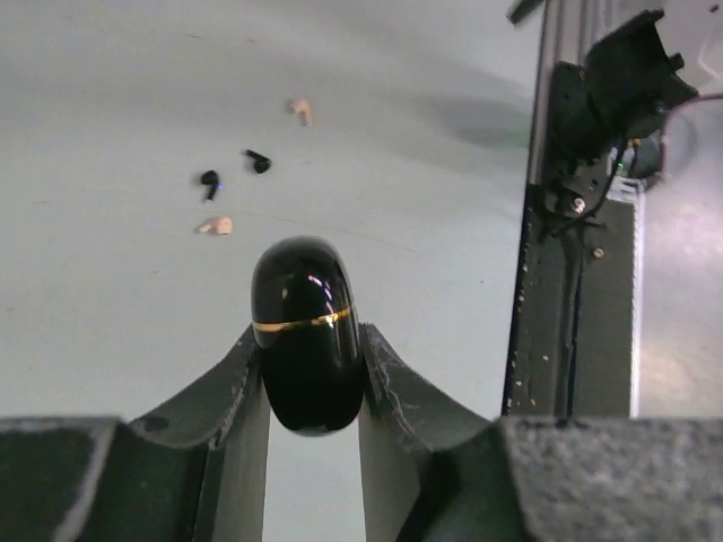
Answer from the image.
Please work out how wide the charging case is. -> 24 mm.
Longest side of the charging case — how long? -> 48 mm.
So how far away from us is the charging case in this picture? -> 109 mm.
